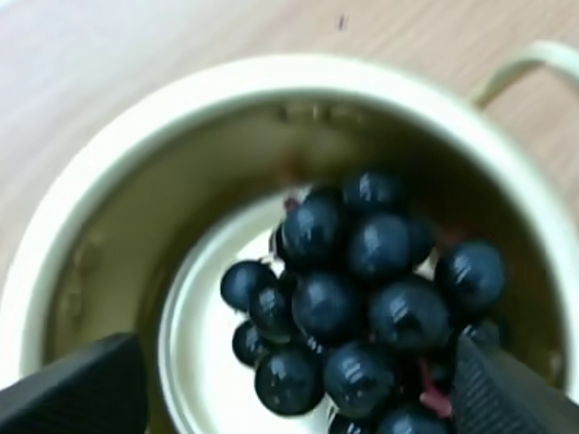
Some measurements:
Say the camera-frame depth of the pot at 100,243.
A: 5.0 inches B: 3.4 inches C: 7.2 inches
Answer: C
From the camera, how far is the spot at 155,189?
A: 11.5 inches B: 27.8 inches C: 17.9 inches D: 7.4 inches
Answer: D
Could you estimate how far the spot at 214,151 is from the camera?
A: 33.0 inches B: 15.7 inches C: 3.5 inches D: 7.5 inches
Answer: D
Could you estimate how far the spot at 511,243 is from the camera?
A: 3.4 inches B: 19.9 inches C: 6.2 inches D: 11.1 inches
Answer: C
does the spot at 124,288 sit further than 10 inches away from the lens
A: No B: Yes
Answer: A
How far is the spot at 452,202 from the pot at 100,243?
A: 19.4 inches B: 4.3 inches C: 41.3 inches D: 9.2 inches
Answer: B
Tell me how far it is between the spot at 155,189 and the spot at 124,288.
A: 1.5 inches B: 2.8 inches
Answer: A
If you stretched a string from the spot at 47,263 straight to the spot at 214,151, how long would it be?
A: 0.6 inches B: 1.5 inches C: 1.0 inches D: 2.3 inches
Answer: D
